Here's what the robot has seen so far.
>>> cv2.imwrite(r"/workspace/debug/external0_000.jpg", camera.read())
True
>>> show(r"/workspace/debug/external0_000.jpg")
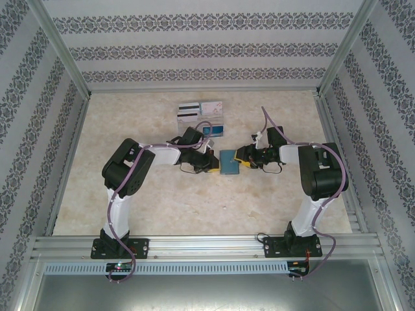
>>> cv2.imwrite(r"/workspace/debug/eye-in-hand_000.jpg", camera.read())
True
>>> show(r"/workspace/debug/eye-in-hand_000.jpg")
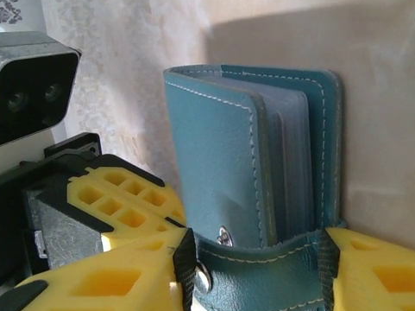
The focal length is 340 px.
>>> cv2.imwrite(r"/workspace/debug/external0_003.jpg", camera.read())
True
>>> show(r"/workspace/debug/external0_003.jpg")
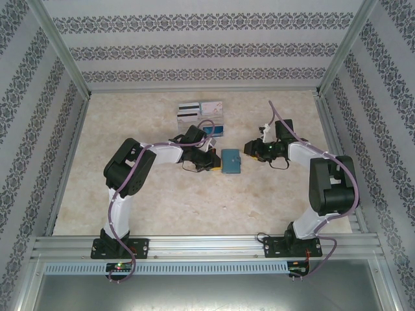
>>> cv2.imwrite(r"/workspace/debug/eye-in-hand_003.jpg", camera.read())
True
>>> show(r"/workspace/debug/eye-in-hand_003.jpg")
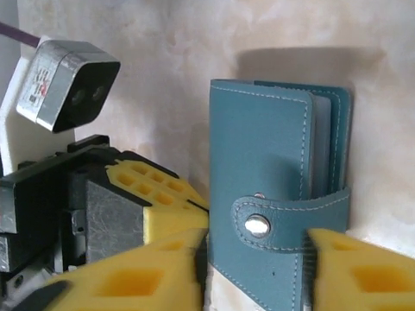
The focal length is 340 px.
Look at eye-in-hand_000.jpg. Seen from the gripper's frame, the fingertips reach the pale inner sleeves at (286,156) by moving 0.007 m to the right, 0.025 m up and 0.006 m forward.
